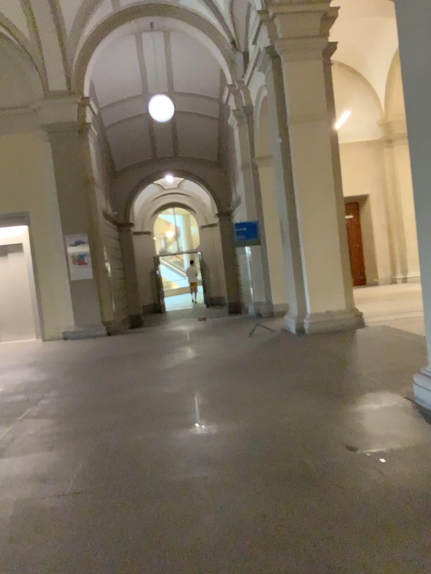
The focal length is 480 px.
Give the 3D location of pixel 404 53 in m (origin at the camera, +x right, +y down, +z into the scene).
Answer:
(1.27, -1.57, 3.25)

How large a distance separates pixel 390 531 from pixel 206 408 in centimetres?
213

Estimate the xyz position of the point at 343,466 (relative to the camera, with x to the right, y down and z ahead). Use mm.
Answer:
(698, 996, 2646)

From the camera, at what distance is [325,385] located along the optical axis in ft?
13.9

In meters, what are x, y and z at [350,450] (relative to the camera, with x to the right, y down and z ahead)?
(0.79, 0.98, 2.84)

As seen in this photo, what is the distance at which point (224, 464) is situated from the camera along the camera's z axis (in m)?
2.85

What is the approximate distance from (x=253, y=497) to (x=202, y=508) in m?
0.26

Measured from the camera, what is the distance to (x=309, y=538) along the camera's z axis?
2021 millimetres

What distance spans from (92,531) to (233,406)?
6.11ft

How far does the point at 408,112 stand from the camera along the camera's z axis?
3.30 m

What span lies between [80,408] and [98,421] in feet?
1.62

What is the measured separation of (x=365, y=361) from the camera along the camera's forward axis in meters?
4.86

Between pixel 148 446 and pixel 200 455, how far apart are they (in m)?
0.43

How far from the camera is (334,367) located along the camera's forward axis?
478 centimetres

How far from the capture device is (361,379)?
427cm

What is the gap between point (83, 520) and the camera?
2381 mm

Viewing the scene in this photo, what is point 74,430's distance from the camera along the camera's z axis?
3.77 metres
